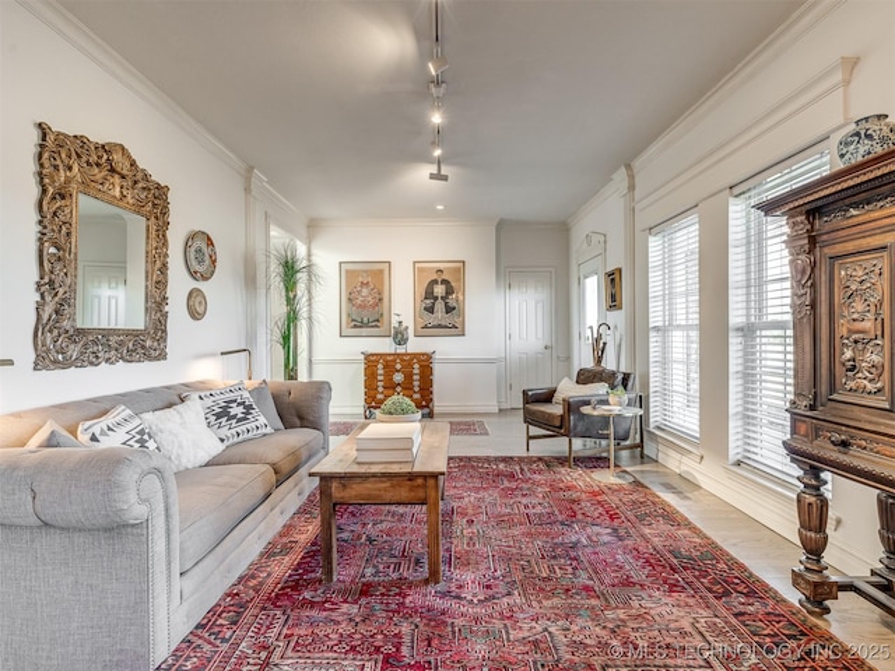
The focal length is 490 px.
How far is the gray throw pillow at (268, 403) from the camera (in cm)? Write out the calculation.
Opposite edges: (256, 382), (275, 431)
True size ≈ 39.3 cm
Size in pixels = sqrt((275 - 256)^2 + (431 - 382)^2) = 53 px
Distance = focal length * true size / size in pixels = 490 * 39.3 / 53 = 363.3 cm
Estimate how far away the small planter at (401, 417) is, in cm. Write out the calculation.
Opposite edges: (376, 416), (421, 416)
True size ≈ 27.7 cm
Size in pixels = 421 - 376 = 45 px
Distance = focal length * true size / size in pixels = 490 * 27.7 / 45 = 301.6 cm
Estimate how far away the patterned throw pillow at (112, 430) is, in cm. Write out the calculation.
Opposite edges: (77, 437), (155, 441)
True size ≈ 37.2 cm
Size in pixels = sqrt((155 - 77)^2 + (441 - 437)^2) = 78 px
Distance = focal length * true size / size in pixels = 490 * 37.2 / 78 = 233.7 cm
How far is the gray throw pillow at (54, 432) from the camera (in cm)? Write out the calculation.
Opposite edges: (25, 446), (83, 445)
True size ≈ 22.0 cm
Size in pixels = sqrt((83 - 25)^2 + (446 - 445)^2) = 58 px
Distance = focal length * true size / size in pixels = 490 * 22.0 / 58 = 185.9 cm
